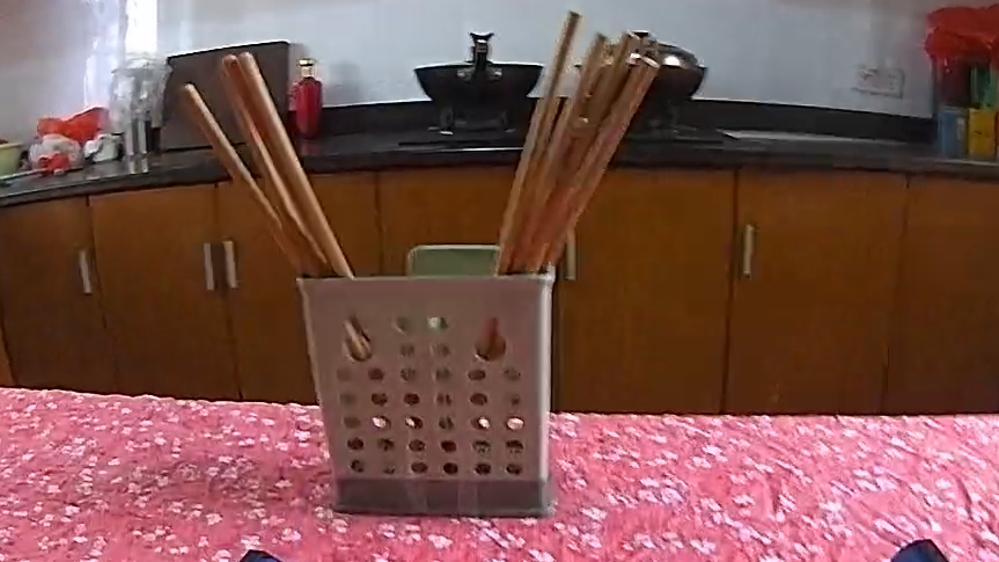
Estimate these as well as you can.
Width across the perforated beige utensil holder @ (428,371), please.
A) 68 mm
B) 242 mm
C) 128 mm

C) 128 mm

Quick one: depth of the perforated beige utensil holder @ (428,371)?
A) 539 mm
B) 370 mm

B) 370 mm

